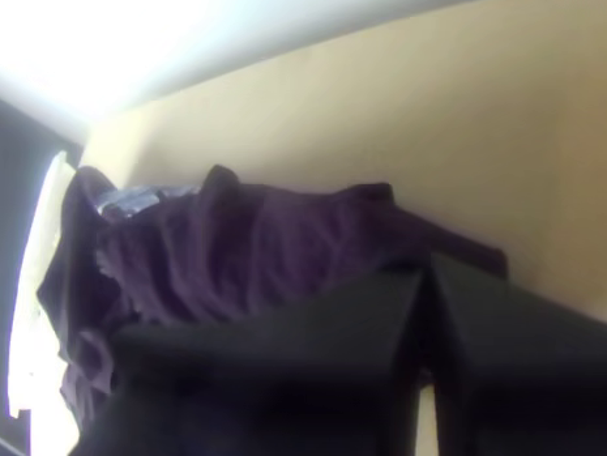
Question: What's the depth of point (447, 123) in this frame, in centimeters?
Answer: 26.2 cm.

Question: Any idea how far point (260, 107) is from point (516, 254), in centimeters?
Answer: 27.6 cm.

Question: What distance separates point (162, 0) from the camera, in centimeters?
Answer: 54.9 cm.

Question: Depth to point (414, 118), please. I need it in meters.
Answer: 0.281 m.

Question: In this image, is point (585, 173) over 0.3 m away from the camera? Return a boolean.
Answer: False

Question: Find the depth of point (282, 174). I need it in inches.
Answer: 13.9 in.

